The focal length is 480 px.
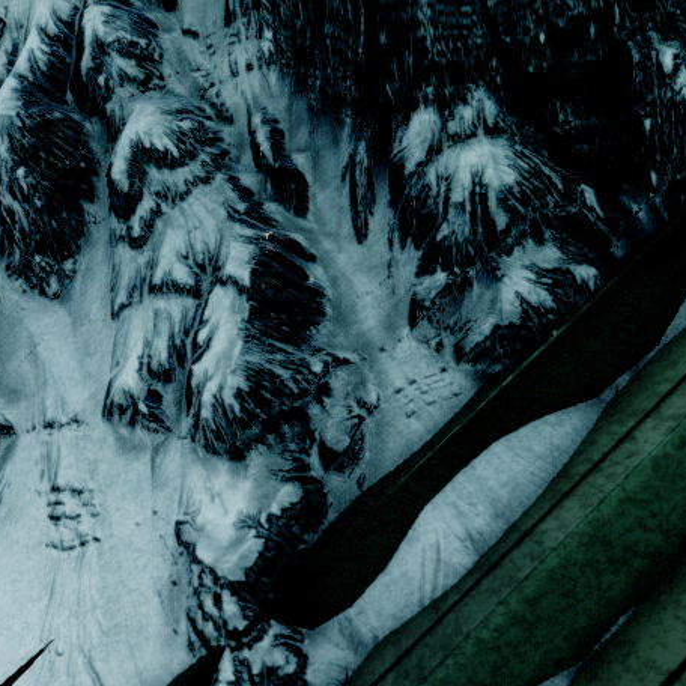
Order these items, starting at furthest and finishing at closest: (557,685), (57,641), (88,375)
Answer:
(88,375), (57,641), (557,685)

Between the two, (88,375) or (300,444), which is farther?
(88,375)

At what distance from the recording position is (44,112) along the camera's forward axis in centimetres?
104

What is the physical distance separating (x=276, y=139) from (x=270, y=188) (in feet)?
0.38

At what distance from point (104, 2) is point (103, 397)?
0.97 m

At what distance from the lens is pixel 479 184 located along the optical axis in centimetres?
84

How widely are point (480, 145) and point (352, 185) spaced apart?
0.25 meters

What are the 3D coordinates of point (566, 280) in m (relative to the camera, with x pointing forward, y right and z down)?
(0.84, 0.37, -0.11)

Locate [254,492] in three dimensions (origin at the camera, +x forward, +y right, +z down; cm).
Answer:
(81, -15, 25)

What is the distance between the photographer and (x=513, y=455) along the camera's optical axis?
0.82 m

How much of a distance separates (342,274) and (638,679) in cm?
73

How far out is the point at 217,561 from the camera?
758mm

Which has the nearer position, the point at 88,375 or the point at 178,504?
the point at 178,504

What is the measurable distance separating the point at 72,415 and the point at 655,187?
1194mm

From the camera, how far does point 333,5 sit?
2.84 feet

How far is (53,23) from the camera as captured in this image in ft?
3.71

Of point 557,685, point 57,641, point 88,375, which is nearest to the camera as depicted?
point 557,685

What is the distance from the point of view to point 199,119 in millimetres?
1030

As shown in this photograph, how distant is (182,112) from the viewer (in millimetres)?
1038

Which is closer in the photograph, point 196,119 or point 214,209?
point 214,209

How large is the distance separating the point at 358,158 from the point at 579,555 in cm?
76

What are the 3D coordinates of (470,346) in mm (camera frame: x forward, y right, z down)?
(864, 219, 5)

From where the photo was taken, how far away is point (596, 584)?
714 millimetres
